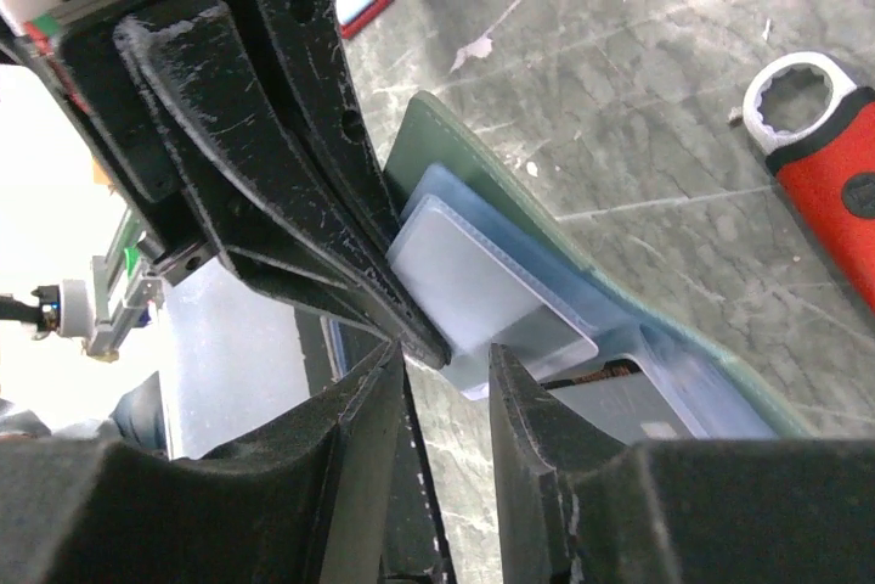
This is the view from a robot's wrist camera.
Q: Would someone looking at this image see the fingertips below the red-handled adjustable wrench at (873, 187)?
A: Yes.
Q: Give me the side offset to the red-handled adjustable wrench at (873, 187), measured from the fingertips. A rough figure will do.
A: About 12 centimeters right, I think.
